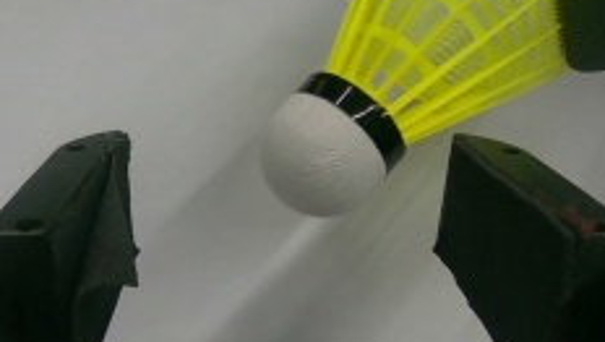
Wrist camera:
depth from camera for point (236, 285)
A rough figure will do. 14 cm
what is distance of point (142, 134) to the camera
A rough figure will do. 16 cm
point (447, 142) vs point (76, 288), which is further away point (447, 142)
